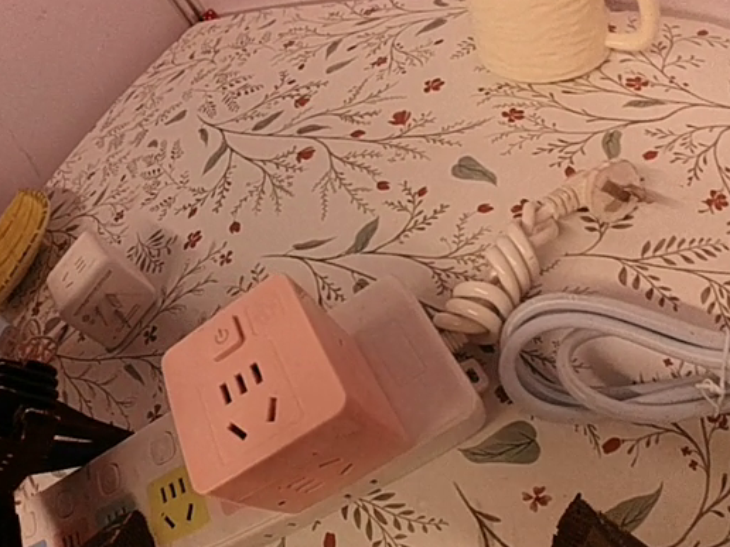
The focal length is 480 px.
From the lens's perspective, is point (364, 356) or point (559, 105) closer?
point (364, 356)

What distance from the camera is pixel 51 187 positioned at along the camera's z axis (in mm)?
544

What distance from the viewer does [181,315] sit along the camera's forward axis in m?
0.305

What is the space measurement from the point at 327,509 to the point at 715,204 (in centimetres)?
24.4

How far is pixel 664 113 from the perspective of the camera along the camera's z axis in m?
0.248

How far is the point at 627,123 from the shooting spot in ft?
0.835

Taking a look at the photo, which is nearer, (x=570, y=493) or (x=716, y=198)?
(x=570, y=493)

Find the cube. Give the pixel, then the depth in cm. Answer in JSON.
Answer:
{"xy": [276, 390], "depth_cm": 13.6}

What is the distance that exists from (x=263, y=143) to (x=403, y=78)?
12.3 cm

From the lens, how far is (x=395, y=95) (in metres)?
0.347

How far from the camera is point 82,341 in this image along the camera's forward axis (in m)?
0.337

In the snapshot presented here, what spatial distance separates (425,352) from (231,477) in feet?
0.287

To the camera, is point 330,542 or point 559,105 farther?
point 559,105

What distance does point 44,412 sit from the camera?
4.95 inches

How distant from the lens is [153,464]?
0.210 meters

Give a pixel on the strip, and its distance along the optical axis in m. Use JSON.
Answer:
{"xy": [425, 341], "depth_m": 0.185}

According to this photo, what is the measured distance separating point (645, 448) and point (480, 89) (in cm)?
25.2

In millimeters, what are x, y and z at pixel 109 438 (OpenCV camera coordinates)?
(-138, 88, 225)

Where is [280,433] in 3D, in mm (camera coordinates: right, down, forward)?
(-24, 45, 130)
